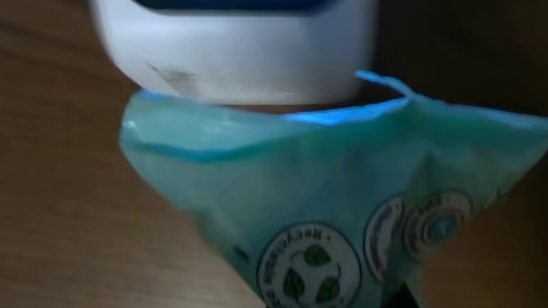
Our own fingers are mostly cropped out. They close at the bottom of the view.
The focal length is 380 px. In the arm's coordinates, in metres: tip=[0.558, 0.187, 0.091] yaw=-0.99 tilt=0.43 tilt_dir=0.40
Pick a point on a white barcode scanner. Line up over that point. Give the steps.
White barcode scanner: at (232, 28)
Where the gripper would land: (315, 229)
Offset right in the picture ≈ -0.029 m
Offset up in the picture ≈ 0.074 m
Picture right, in the arm's axes = (cos(yaw), sin(yaw)) = (cos(-0.99), sin(-0.99)) = (0.549, -0.836)
Picture up, in the arm's axes = (-sin(yaw), cos(yaw)) = (0.836, 0.549)
Move = offset right × picture right + offset up × picture up = -0.029 × (0.549, -0.836) + 0.074 × (0.836, 0.549) = (0.046, 0.065) m
New position = tip + move = (0.558, 0.187) + (0.046, 0.065) = (0.604, 0.252) m
Length of the move = √(0.046² + 0.065²) = 0.080 m
Lined up before the move (within 0.02 m)? 0.080 ≥ 0.02, so no
